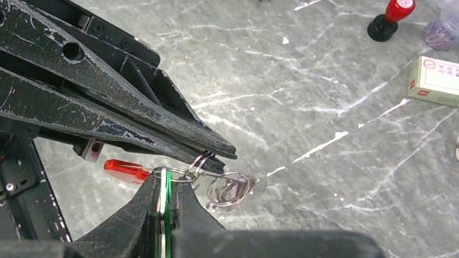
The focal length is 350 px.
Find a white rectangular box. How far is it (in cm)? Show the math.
Position in the image: (435, 79)
Edges: (433, 101), (442, 60)
Size in pixels = sqrt((442 - 433)^2 + (101 - 60)^2) = 42 px
Actual size: about 6.2 cm
Depth = focal length * actual size / size in pixels = 350 * 6.2 / 42 = 51.7 cm
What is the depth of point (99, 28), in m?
0.186
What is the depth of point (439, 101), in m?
0.529
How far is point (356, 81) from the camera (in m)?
0.551
